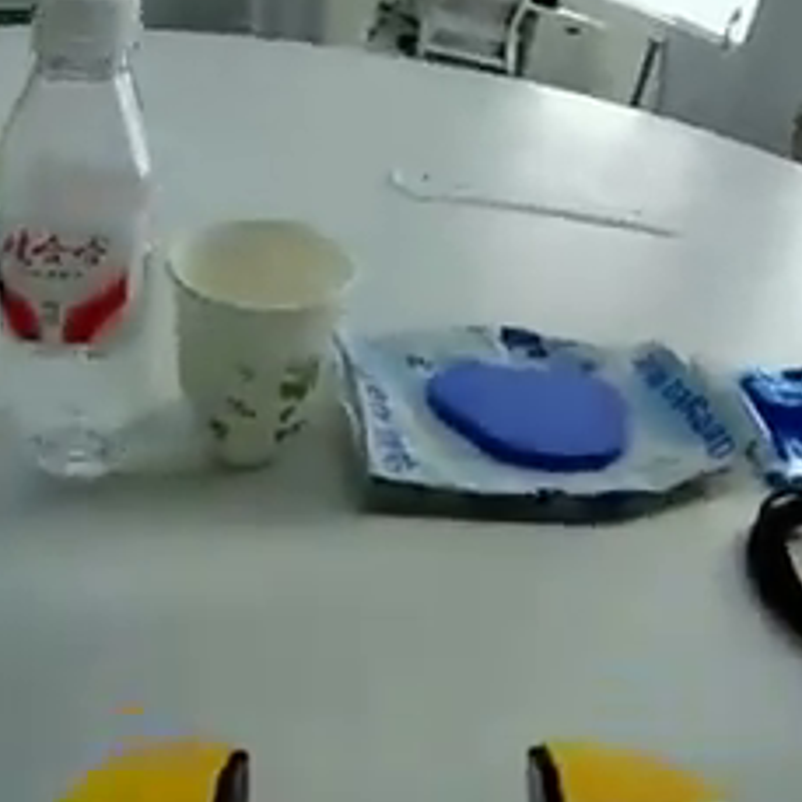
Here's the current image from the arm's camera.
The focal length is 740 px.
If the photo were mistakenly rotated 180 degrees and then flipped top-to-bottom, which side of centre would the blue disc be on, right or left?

Left.

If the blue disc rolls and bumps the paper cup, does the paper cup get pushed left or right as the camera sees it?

Left.

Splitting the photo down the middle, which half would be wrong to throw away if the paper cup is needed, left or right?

Left.

